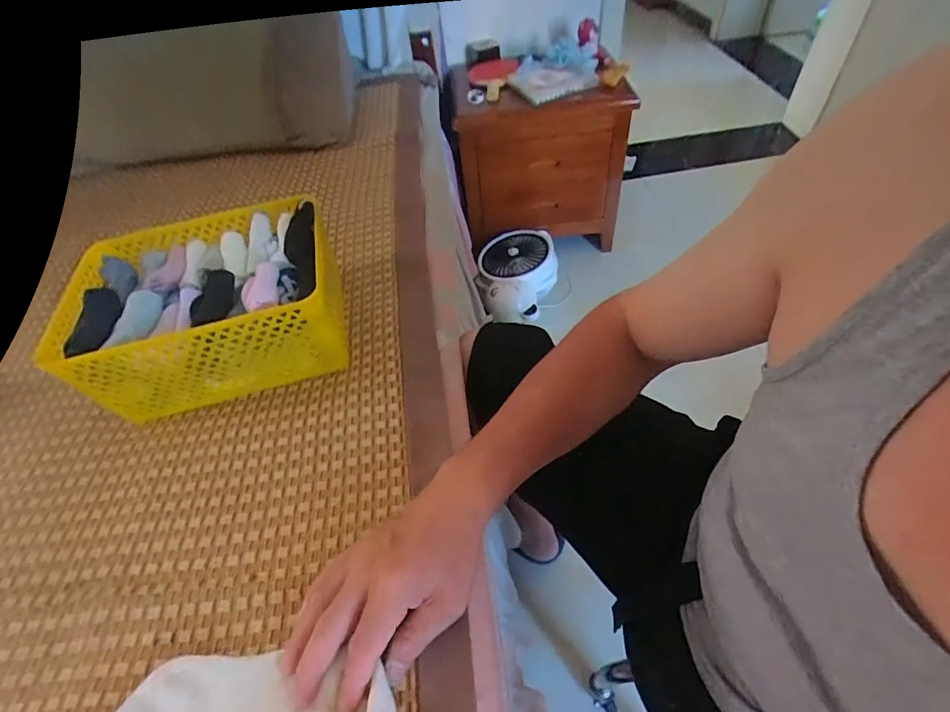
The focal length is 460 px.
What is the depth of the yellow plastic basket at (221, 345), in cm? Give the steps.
Edge pixels: (34, 356), (341, 275)
Real size ≈ 37.5 cm
Size in pixels = √((341 − 34)² + (356 − 275)²) = 318 px
Distance from the camera = focal length × real size / size in pixels = 460 × 37.5 / 318 = 54.2 cm
